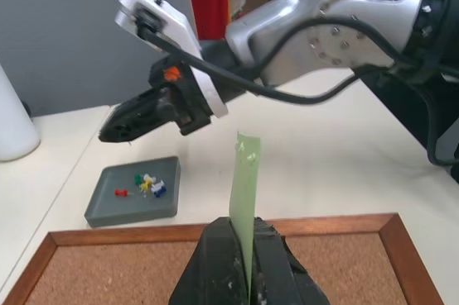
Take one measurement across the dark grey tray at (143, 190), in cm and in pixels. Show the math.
True size ≈ 9.2 cm
Endpoints: (90, 199), (178, 185)
Apparent size = sqrt((178 - 90)^2 + (199 - 185)^2) = 89 px
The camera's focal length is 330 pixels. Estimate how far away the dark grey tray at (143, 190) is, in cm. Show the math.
Depth = focal length * true size / apparent size = 330 * 9.2 / 89 = 34.1 cm
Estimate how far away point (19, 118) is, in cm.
45.7
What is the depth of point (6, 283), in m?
0.28
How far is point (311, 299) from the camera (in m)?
0.06
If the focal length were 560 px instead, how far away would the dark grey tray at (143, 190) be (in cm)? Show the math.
Depth = focal length * true size / apparent size = 560 * 9.2 / 89 = 57.9 cm
